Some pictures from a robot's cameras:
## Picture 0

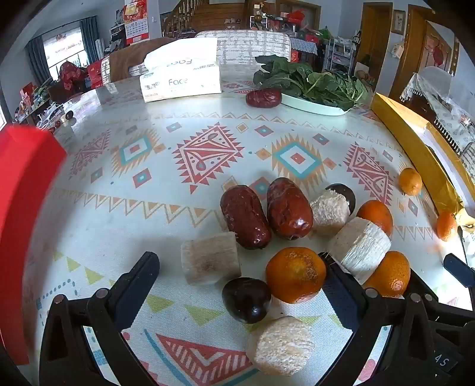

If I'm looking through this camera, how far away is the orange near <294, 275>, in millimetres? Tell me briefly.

Roughly 84 millimetres from the viewpoint.

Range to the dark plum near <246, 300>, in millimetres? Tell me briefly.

About 79 millimetres from the camera.

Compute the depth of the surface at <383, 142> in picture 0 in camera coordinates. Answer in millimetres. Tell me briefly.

Somewhere near 212 millimetres.

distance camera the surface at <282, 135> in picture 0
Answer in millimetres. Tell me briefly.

Around 200 millimetres.

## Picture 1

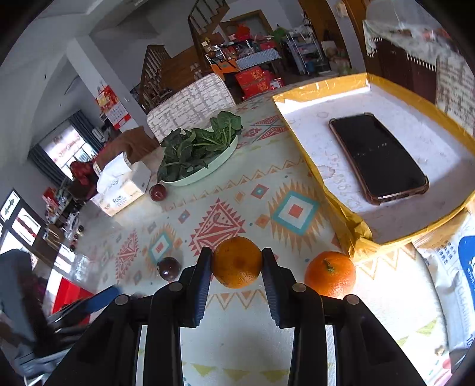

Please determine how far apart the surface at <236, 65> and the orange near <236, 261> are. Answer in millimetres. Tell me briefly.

Best guess: 2760 millimetres.

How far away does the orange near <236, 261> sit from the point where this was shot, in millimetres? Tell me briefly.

101 millimetres, roughly.

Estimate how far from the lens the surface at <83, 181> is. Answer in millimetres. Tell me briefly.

Approximately 2697 millimetres.

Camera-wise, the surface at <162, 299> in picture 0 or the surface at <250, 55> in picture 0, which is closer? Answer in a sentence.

It looks like the surface at <162, 299> in picture 0 is nearer.

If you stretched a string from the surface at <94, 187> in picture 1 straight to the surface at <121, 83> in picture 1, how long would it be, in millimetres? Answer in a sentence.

They're about 2086 millimetres apart.

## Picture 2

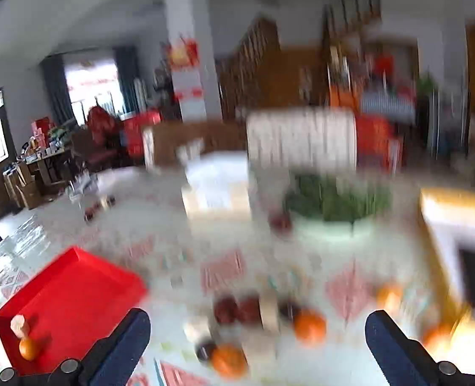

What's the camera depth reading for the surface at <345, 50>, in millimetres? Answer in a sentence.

It's about 2589 millimetres away.

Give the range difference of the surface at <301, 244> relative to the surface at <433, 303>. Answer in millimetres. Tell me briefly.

About 163 millimetres further away.

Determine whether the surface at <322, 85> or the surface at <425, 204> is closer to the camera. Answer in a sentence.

The surface at <425, 204> is closest.

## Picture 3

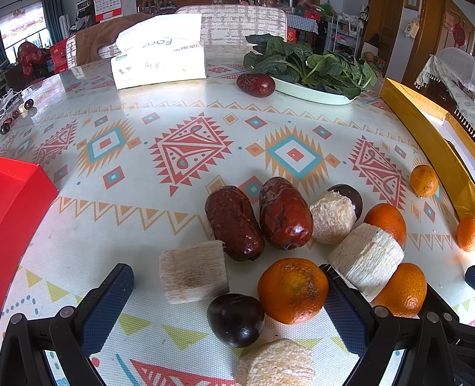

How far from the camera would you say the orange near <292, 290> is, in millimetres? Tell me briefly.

83 millimetres.

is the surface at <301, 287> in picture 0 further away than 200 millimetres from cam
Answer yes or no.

no

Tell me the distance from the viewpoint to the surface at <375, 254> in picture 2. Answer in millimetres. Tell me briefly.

About 350 millimetres.

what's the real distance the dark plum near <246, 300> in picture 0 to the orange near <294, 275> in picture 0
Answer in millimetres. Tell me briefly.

Looks like 27 millimetres.

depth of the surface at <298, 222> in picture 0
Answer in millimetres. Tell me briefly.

103 millimetres or so.

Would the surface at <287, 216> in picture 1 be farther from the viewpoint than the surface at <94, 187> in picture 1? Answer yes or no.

no

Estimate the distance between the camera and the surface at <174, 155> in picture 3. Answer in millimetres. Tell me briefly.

Approximately 174 millimetres.

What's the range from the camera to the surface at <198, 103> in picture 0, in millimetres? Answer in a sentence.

It's roughly 255 millimetres from the lens.

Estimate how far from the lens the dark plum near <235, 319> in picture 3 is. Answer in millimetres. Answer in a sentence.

That's 77 millimetres.

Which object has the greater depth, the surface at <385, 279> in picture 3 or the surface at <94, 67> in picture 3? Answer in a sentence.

The surface at <94, 67> in picture 3 is further away.

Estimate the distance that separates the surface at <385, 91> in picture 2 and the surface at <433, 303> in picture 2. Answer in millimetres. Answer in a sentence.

That's roughly 2926 millimetres.

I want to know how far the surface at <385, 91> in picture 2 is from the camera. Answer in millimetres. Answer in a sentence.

I'd estimate 2449 millimetres.

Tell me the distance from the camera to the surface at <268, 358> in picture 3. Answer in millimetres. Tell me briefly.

About 78 millimetres from the camera.

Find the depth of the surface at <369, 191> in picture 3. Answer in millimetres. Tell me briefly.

Estimated at 160 millimetres.

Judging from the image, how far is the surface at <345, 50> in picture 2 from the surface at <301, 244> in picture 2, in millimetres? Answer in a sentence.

The distance is about 3072 millimetres.

